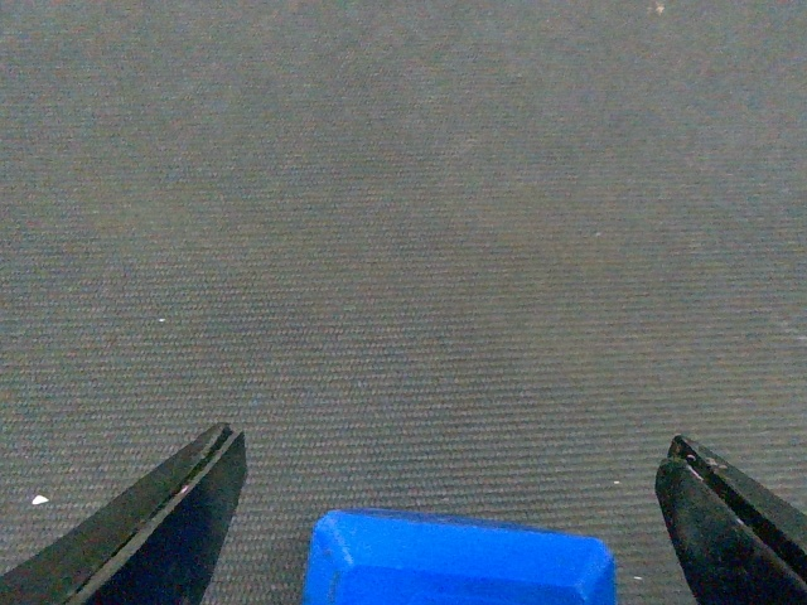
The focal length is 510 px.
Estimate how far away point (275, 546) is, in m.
0.132
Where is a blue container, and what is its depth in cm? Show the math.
Location: (371, 557)
Opposite edges: (309, 557), (612, 557)
Apparent span = 612 - 309 = 303 px
Actual span ≈ 4.8 cm
Distance = focal length · actual span / apparent span = 510 · 4.8 / 303 = 8.1 cm
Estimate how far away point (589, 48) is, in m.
0.214
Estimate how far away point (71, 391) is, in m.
0.149
